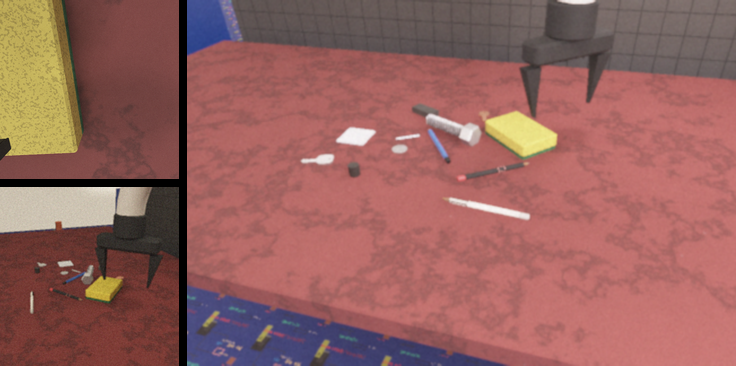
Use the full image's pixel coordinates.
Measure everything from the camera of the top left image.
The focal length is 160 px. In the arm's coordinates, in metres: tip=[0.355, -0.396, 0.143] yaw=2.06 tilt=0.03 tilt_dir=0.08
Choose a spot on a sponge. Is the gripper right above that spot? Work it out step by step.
Sponge: at (28, 71)
Going straight down, the gripper lands at: (117, 100)
Error right in the image ≈ -0.052 m
Error up in the image ≈ 0.032 m
Image right, in the arm's axes = (cos(yaw), sin(yaw)) = (cos(2.06), sin(2.06)) = (-0.470, 0.883)
Image up, in the arm's axes = (-sin(yaw), cos(yaw)) = (-0.883, -0.470)
Move = error right * image right + error up * image up = -0.052 * (-0.470, 0.883) + 0.032 * (-0.883, -0.470) = (-0.004, -0.061) m
New position = tip + move = (0.355, -0.396) + (-0.004, -0.061) = (0.351, -0.457) m
Distance to move = sqrt((-0.004)^2 + (-0.061)^2) = 0.061 m
Lined up (within 0.02 m)? 0.061 >= 0.02, so no
